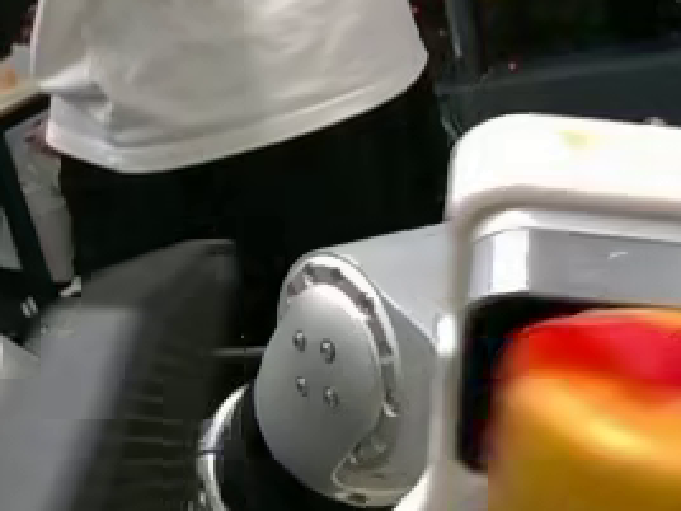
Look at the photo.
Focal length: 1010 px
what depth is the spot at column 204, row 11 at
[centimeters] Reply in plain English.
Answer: The spot at column 204, row 11 appears at a camera distance of 86.3 cm.
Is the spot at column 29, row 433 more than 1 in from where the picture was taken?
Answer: yes
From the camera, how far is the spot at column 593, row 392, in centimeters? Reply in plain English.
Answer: Along the camera's viewing axis, the spot at column 593, row 392 is 7.3 cm out.
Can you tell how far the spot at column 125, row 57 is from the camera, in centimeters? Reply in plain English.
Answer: From the lens, the spot at column 125, row 57 is about 87.7 cm away.
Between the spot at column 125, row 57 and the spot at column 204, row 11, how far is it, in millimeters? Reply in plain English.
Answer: The direct distance between the spot at column 204, row 11 and the spot at column 125, row 57 works out to 81 mm.
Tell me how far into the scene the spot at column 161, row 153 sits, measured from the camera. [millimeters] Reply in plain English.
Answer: The spot at column 161, row 153 appears at a camera distance of 886 mm.
